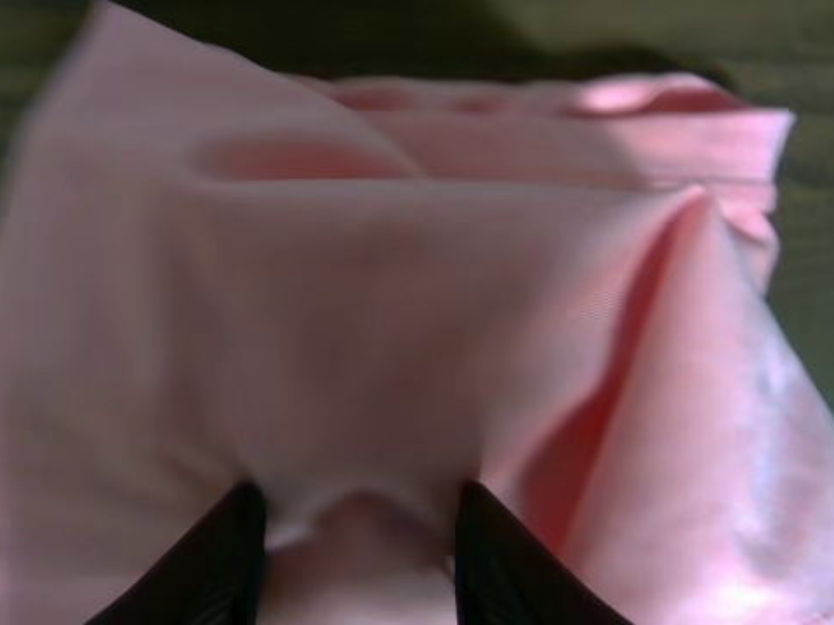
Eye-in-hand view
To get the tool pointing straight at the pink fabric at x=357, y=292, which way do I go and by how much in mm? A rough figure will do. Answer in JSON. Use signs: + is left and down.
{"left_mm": -2, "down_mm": -26}

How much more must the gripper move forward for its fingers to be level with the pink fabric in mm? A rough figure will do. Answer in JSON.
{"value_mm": 32}

